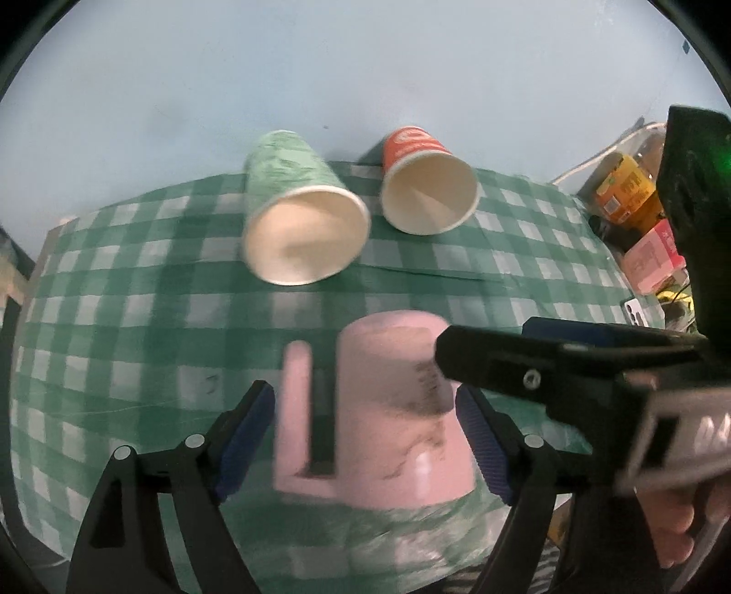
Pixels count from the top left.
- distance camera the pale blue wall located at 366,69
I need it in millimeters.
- About 190 mm.
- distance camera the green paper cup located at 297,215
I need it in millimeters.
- About 213 mm.
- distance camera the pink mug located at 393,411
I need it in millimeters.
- About 111 mm.
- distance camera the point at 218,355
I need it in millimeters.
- About 174 mm.
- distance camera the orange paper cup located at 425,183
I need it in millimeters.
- About 261 mm.
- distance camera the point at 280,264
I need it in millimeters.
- About 200 mm.
